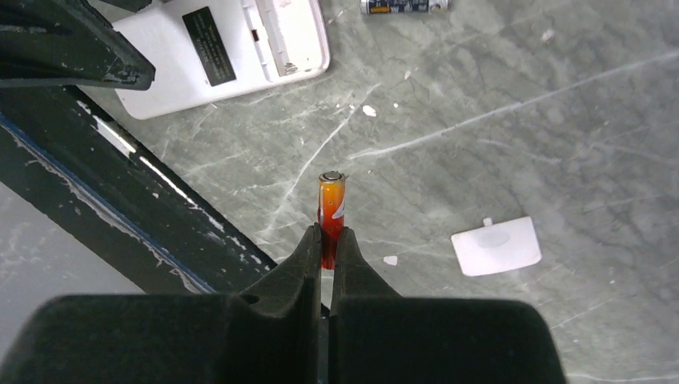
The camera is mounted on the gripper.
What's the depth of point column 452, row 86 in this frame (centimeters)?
18.5

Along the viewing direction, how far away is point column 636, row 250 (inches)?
8.1

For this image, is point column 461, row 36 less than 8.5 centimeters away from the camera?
no

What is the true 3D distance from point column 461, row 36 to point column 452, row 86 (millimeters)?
25

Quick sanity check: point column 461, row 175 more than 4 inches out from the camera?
yes

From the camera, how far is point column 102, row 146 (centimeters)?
24.7

